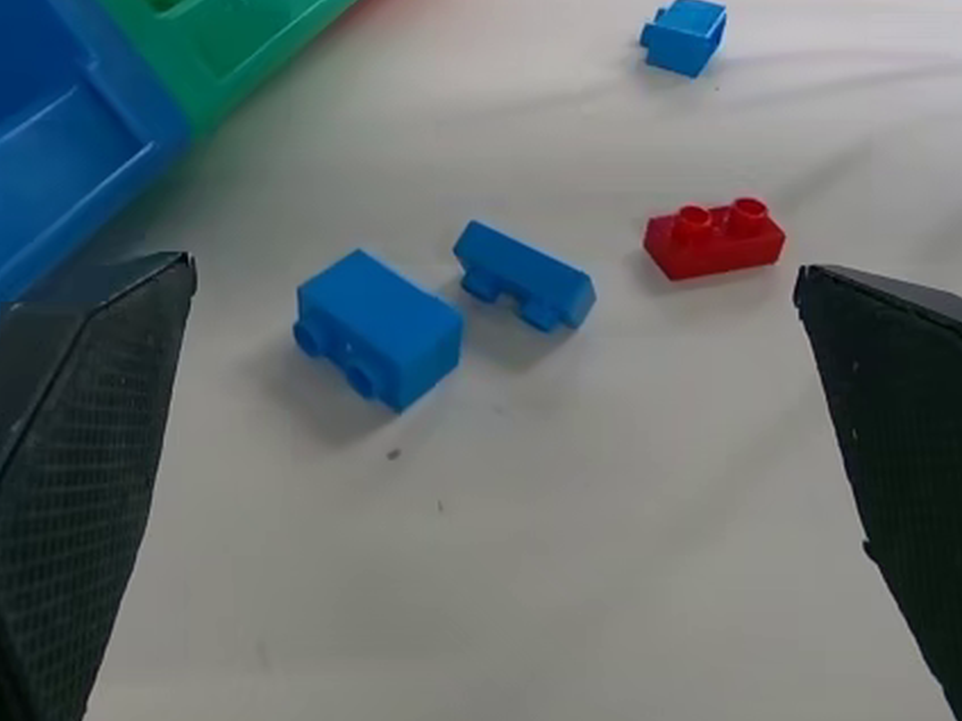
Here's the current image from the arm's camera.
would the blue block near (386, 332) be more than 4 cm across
nope
